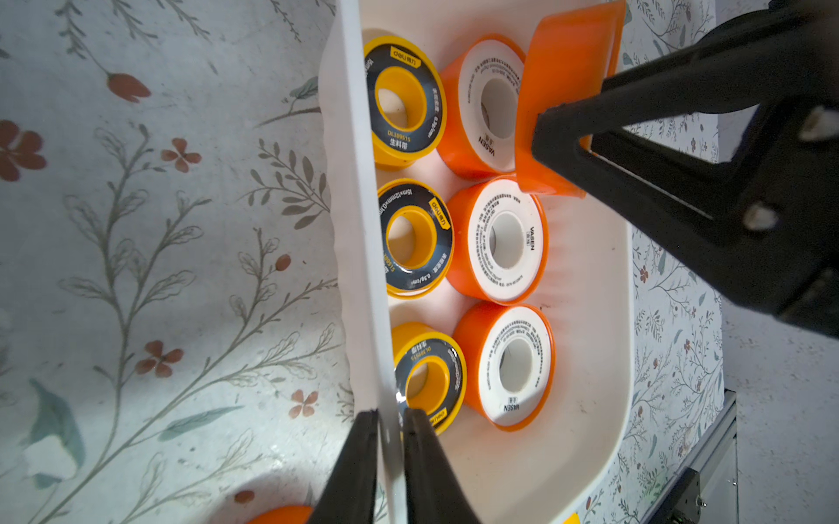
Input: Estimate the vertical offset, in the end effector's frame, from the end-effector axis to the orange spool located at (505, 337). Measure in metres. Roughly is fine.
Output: down by 0.02 metres
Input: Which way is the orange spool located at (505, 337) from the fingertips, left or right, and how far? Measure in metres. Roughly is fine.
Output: right by 0.06 metres
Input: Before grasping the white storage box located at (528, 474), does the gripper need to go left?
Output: no
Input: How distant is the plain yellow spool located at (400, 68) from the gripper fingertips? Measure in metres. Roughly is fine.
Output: ~0.14 metres
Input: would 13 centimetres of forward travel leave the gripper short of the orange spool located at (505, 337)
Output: no
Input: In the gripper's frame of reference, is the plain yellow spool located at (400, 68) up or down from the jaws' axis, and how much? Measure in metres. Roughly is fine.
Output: up by 0.10 metres
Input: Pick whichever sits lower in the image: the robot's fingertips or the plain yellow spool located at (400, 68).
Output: the robot's fingertips
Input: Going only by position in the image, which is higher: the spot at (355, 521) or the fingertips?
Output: the fingertips
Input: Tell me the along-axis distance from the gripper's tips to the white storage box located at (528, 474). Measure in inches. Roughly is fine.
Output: ~1 inch
